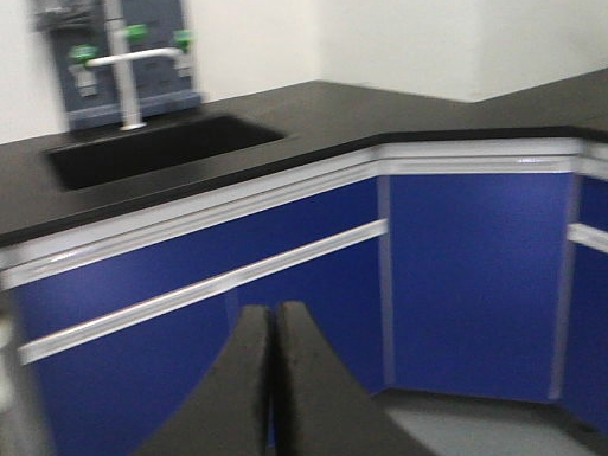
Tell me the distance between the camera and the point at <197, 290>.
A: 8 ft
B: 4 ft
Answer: B: 4 ft
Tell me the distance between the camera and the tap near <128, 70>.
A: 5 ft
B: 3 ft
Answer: A: 5 ft
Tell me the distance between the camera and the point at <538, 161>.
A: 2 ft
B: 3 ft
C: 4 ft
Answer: C: 4 ft
